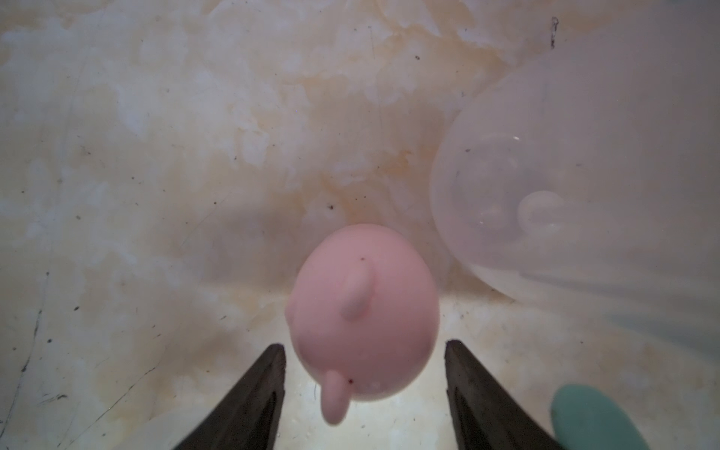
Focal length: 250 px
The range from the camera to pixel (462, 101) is 12.9 centimetres.
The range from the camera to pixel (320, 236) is 13.4 centimetres.
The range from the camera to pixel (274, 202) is 13.7 centimetres.
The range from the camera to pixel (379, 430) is 14.0 centimetres.
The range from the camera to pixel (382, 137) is 13.2 centimetres.
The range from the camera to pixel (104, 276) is 14.0 centimetres.
